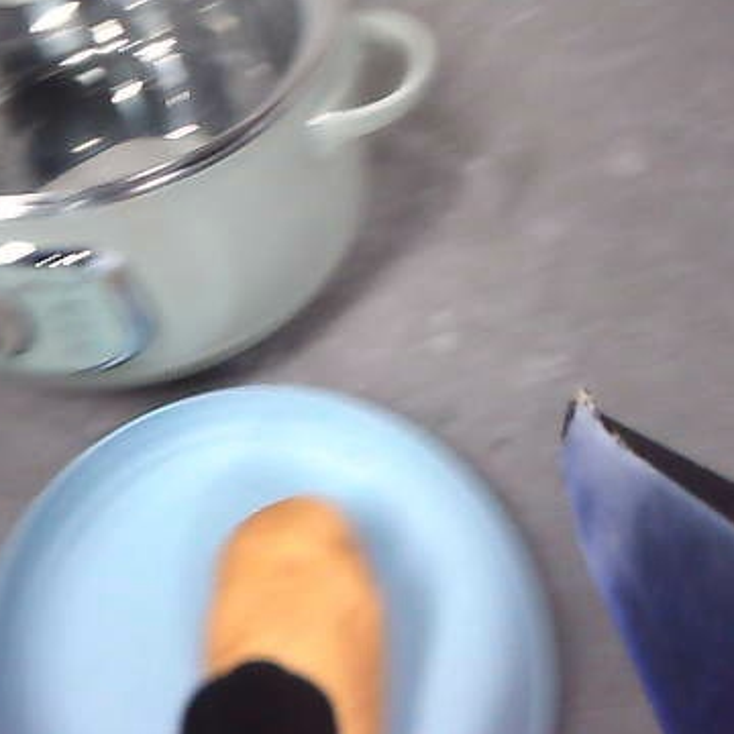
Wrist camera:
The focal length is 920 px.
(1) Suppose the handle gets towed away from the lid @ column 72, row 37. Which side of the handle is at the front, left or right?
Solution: Right
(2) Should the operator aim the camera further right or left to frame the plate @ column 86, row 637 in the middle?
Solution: Left
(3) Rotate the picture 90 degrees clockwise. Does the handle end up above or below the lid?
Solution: Below
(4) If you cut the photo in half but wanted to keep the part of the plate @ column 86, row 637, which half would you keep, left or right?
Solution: Left
